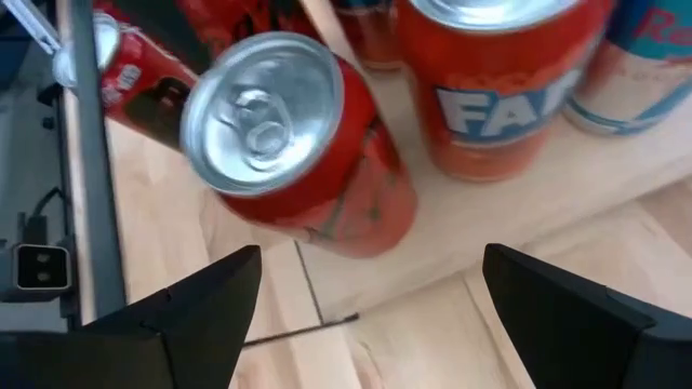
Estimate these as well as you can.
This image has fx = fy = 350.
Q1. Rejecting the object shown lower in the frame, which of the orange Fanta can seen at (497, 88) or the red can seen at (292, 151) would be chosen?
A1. The orange Fanta can

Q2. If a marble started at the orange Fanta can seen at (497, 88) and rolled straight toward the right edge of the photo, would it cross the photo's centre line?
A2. No

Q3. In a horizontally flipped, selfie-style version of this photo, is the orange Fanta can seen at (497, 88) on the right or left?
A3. Left

